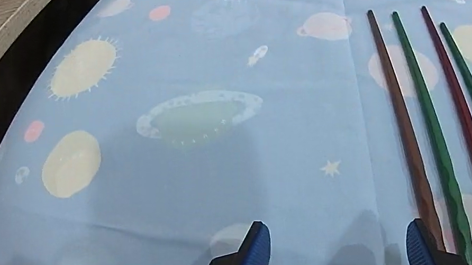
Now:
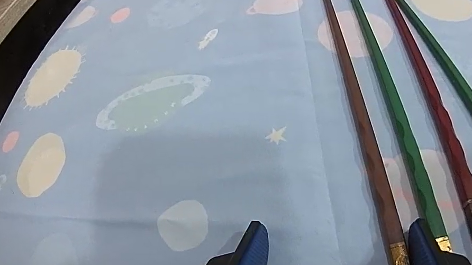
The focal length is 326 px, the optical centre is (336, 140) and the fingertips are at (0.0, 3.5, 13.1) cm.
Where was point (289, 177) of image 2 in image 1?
[344, 211]
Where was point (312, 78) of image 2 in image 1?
[364, 114]
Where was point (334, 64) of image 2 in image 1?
[386, 102]
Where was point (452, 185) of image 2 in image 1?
out of view
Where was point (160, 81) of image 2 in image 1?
[208, 93]
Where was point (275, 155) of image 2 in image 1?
[330, 188]
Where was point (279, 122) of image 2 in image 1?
[333, 156]
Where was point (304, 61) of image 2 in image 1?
[356, 94]
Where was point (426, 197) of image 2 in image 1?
[465, 238]
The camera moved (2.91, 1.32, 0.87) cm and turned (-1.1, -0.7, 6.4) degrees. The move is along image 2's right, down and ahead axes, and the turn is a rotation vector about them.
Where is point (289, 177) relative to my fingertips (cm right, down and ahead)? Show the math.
In image 1: (344, 211)
Lens distortion: small
Without the rotation = (344, 211) rotated by (1.1, 0.7, -6.4) degrees = (355, 203)
Disparity in x = 355 - 289 = 66 px
Pixels from centre = 355 - 336 = 19 px
Depth = (focal length * move right - pixels from centre * move ahead) / disparity = (326 * 2.91 - 19 * 0.87) / 66 = (948.66 - 16.53) / 66 = 932.13 / 66 = 14.1 cm
Right of the camera = (x - centre x) * depth / focal length = (289 - 336) * 14.1 / 326 = -2.0 cm
Down from the camera = (y - centre y) * depth / focal length = (177 - 140) * 14.1 / 326 = 1.6 cm
From the fingertips = (right, down, depth) - fingertips = (-2.0, 1.6, 14.1) - (0.0, 3.5, 13.1) = (-2.0, -1.9, 1.0) cm
Between the fingers? no
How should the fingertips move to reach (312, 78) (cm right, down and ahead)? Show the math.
In image 1: (364, 114)
Lens distortion: small
Without the rotation = (364, 114) rotated by (1.1, 0.7, -6.4) degrees = (365, 104)
Disparity in x = 365 - 312 = 53 px
Pixels from centre = 365 - 336 = 29 px
Depth = (focal length * move right - pixels from centre * move ahead) / disparity = (326 * 2.91 - 29 * 0.87) / 53 = (948.66 - 25.23) / 53 = 923.43 / 53 = 17.4 cm
Right of the camera = (x - centre x) * depth / focal length = (312 - 336) * 17.4 / 326 = -1.3 cm
Down from the camera = (y - centre y) * depth / focal length = (78 - 140) * 17.4 / 326 = -3.3 cm
From the fingertips = (right, down, depth) - fingertips = (-1.3, -3.3, 17.4) - (0.0, 3.5, 13.1) = (-1.3, -6.8, 4.3) cm
Between the fingers? no
